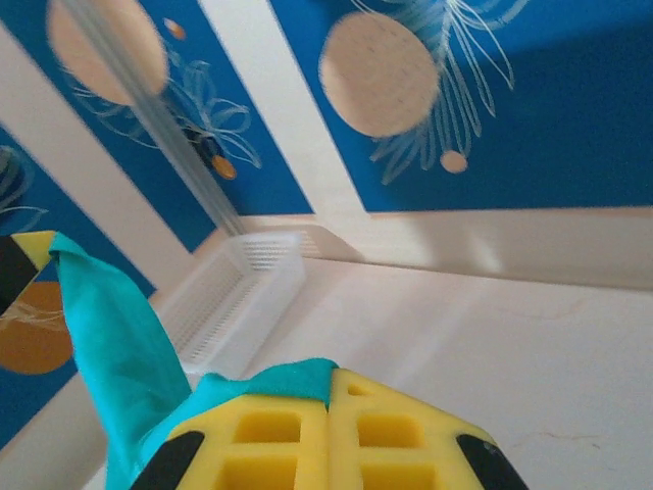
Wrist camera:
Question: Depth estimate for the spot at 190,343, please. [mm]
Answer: I'd say 862 millimetres.

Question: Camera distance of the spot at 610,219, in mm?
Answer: I'd say 506 millimetres.

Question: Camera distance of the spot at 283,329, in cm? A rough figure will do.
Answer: I'd say 79 centimetres.

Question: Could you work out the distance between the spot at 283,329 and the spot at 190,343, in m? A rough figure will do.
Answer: ~0.23 metres

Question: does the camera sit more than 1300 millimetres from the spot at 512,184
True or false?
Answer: false

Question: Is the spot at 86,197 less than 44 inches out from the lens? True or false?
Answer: true

